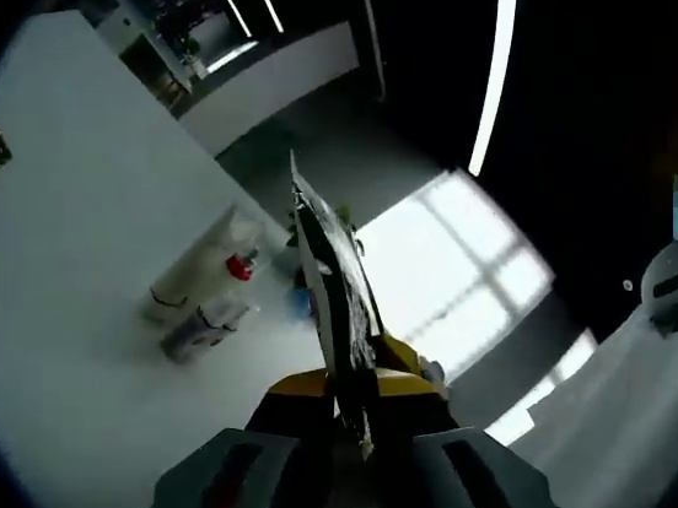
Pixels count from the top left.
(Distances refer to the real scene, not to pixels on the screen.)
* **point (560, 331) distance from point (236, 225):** 9.3 ft
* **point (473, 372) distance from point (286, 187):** 9.1 ft
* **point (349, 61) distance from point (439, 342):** 10.3 ft
